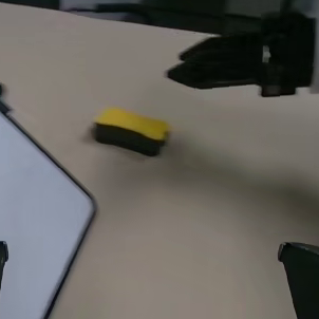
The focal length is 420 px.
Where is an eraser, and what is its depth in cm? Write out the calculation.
Position in the image: (132, 131)
Edges: (94, 121), (167, 141)
Span in the image = sqrt((167 - 94)^2 + (141 - 121)^2) = 76 px
True span: about 6.8 cm
Depth = focal length * true span / span in the image = 420 * 6.8 / 76 = 37.6 cm
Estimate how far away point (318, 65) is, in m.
0.295
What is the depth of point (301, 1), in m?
0.296
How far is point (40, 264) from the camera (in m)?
0.250
